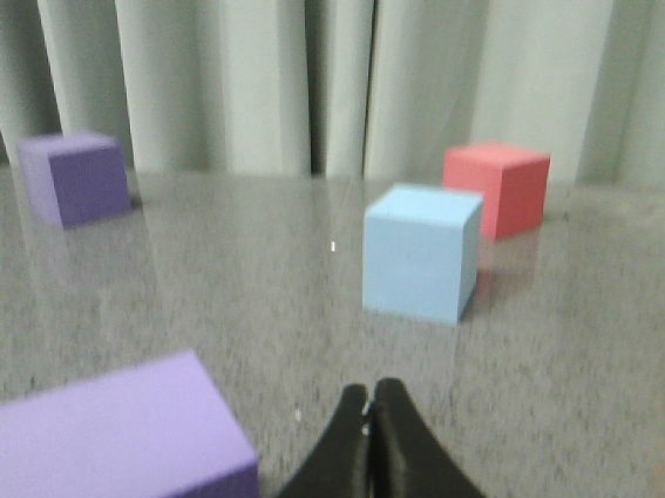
On which side should I place a label so it sits over the light purple cube at (74, 172), left or right?
A) right
B) left
B
Would it be false to say the light purple cube at (74, 172) is to the left of the blue block at (420, 252) from the camera's view?
A) yes
B) no
B
